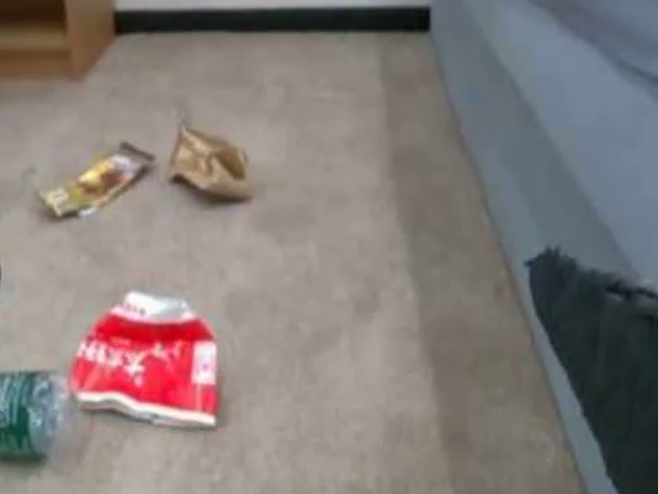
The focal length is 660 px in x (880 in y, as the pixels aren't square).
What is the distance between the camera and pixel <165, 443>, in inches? 24.8 in
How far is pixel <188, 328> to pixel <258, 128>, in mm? 609 mm
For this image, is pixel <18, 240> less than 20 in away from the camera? No
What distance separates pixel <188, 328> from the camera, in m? 0.675 m
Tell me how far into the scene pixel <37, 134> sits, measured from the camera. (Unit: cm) 119.1 cm
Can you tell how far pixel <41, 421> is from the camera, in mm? 573 mm
